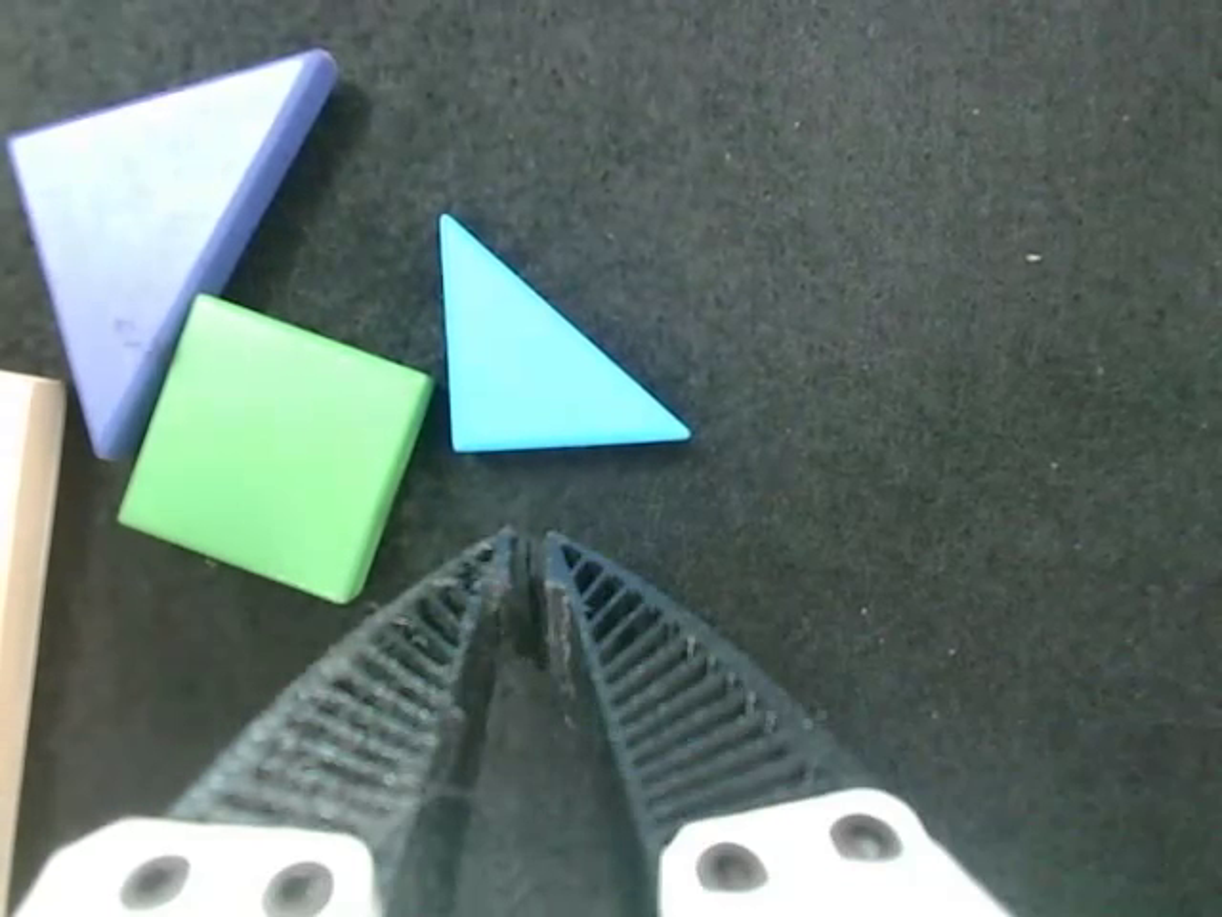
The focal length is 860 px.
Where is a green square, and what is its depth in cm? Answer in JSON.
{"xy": [279, 444], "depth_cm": 13.0}
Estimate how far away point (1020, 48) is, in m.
0.136
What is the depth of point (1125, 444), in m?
0.136
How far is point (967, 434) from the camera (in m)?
0.136
